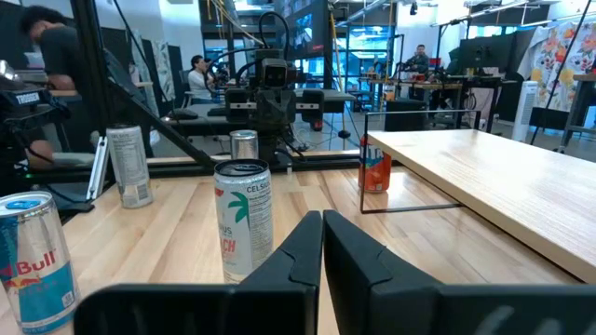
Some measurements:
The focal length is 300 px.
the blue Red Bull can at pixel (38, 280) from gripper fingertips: 31.8 centimetres
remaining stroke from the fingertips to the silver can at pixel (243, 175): 16.8 centimetres
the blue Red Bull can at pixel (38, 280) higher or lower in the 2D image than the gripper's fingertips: lower
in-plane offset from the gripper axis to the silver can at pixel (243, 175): left by 6.0 centimetres, down by 4.8 centimetres
